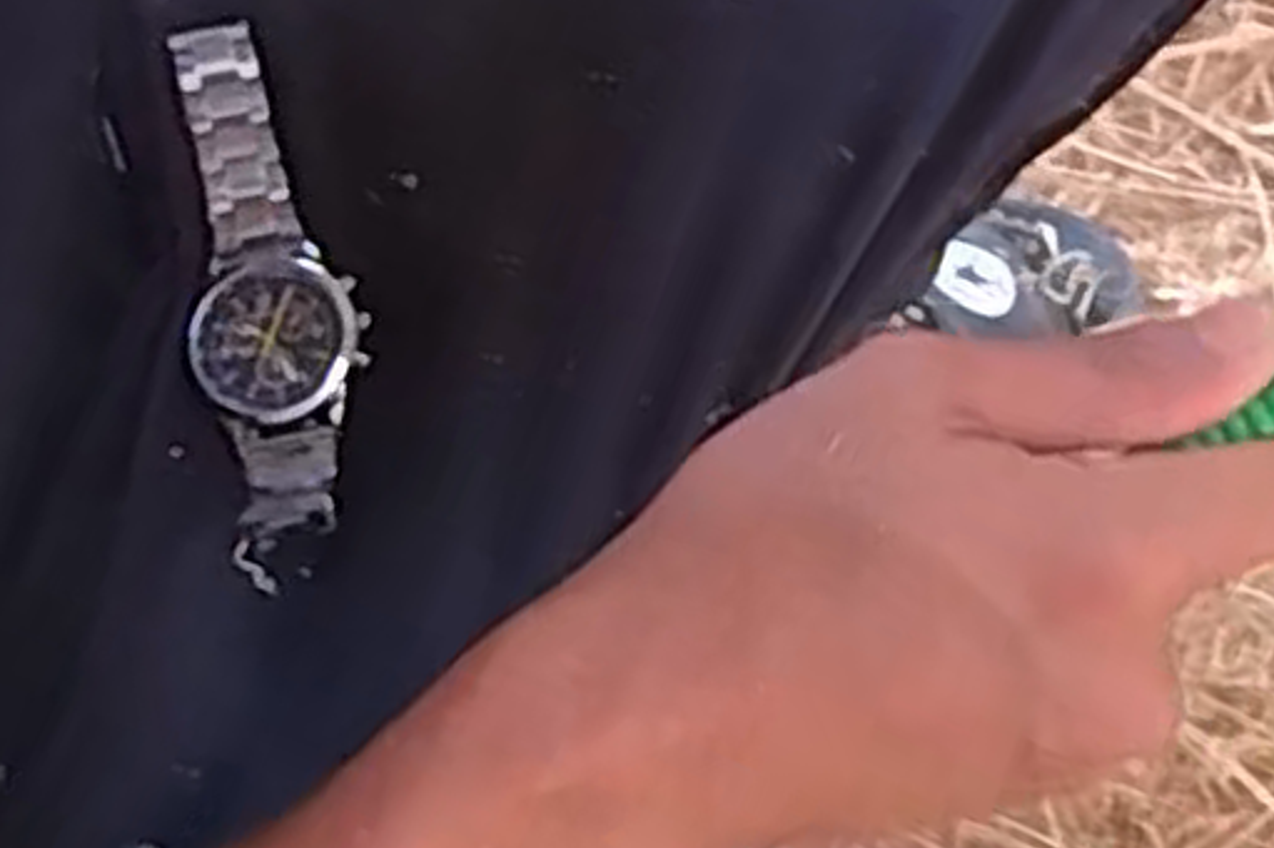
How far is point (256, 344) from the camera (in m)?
0.382
